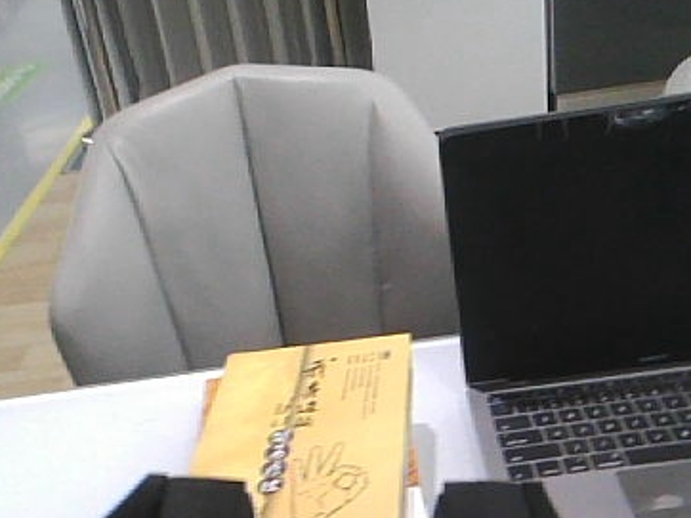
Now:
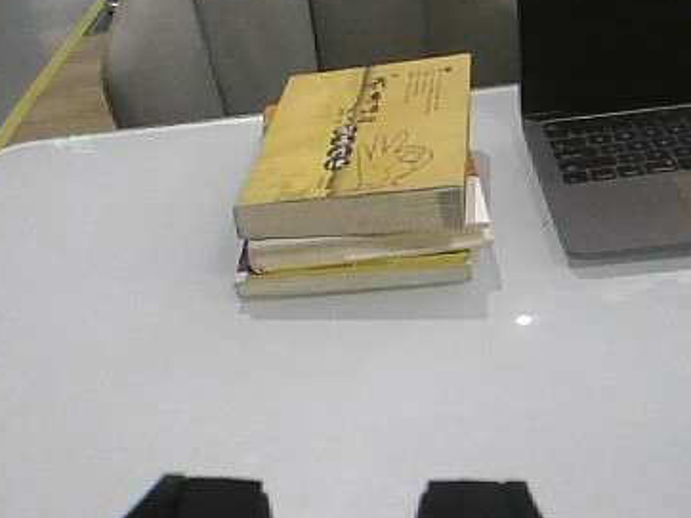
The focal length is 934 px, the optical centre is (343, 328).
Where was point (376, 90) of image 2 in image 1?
[314, 380]
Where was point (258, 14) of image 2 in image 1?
[210, 237]
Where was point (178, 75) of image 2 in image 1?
[129, 305]
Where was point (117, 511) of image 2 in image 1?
out of view
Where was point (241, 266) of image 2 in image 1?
out of view
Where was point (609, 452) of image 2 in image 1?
out of view
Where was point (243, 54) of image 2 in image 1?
[196, 277]
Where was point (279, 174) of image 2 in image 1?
hidden
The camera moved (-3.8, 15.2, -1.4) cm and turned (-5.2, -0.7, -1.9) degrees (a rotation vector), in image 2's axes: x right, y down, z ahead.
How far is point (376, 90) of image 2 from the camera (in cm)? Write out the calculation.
In image 1: (314, 380)
Lens distortion: small
With the camera's turn undone = (314, 380) rotated by (5.2, 0.7, 1.9) degrees = (325, 294)
Shift in y = 294 - 90 = 204 px
Pixels from centre = 294 - 328 = -34 px
Depth = (focal length · move down - pixels from centre · move ahead) / shift = (934 · 15.2 - (-34) · (-1.4)) / 204 = (14196.8 - 47.6) / 204 = 14149.2 / 204 = 69.4 cm
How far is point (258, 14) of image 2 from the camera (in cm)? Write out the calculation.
In image 1: (210, 237)
Lens distortion: small
With the camera's turn undone = (210, 237) rotated by (5.2, 0.7, 1.9) degrees = (224, 146)
Shift in y = 146 - 14 = 132 px
Pixels from centre = 146 - 328 = -182 px
Depth = (focal length · move down - pixels from centre · move ahead) / shift = (934 · 15.2 - (-182) · (-1.4)) / 132 = (14196.8 - 254.8) / 132 = 13942 / 132 = 105.6 cm
